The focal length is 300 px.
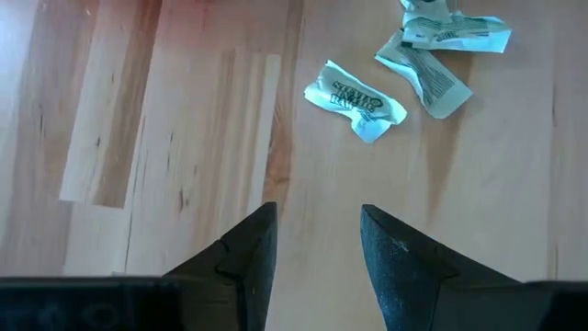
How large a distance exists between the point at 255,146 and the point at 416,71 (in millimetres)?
112

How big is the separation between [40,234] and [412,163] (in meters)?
0.241

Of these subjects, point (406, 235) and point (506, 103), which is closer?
point (406, 235)

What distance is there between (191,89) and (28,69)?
0.379 ft

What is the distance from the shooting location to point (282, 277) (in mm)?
181

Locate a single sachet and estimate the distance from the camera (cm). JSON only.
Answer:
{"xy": [354, 95], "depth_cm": 18.2}

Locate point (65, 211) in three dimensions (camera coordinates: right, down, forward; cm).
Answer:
(-14.9, 2.8, 19.0)

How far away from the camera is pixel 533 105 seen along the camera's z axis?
18.7cm

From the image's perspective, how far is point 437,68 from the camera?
187mm

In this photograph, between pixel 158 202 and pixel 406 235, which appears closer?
pixel 406 235

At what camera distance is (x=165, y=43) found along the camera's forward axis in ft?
0.658

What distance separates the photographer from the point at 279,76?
0.639 feet

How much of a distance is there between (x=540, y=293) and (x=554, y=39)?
8.94 inches

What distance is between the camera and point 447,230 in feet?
0.594

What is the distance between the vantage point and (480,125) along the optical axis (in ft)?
0.614

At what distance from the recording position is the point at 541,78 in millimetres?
189

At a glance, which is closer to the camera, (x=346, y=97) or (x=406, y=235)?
(x=406, y=235)

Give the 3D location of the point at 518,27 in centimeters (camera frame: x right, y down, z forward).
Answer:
(14.6, -9.3, 19.3)
